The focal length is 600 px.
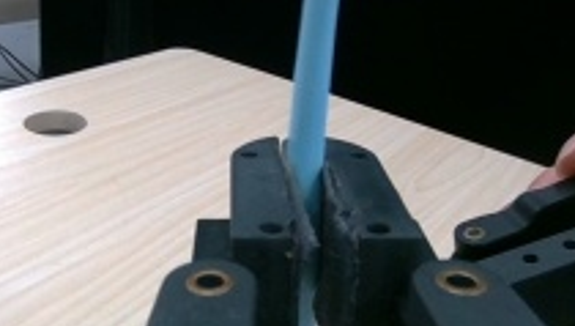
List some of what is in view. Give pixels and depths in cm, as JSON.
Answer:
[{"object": "light blue toothbrush", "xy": [316, 23], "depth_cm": 9.2}]

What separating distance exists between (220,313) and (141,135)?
0.419m

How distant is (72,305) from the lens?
0.292 meters

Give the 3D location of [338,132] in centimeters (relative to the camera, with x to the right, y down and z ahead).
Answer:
(4.3, -2.7, 52.3)

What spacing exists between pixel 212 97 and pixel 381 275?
497mm

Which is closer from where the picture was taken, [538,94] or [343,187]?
[343,187]

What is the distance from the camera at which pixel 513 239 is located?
6.25 inches

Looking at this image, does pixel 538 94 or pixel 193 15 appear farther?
pixel 193 15

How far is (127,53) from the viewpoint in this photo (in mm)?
1447

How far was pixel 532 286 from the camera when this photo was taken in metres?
0.147

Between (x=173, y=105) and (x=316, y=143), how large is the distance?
1.483ft

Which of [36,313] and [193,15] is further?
[193,15]

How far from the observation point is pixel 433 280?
0.240 feet

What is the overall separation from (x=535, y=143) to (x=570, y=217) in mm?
992

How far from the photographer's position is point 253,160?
0.109 m

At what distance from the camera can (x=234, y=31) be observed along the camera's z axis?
4.346 ft

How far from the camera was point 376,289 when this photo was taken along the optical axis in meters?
0.080

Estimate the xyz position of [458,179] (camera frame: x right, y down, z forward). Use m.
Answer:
(0.133, 0.013, 0.473)
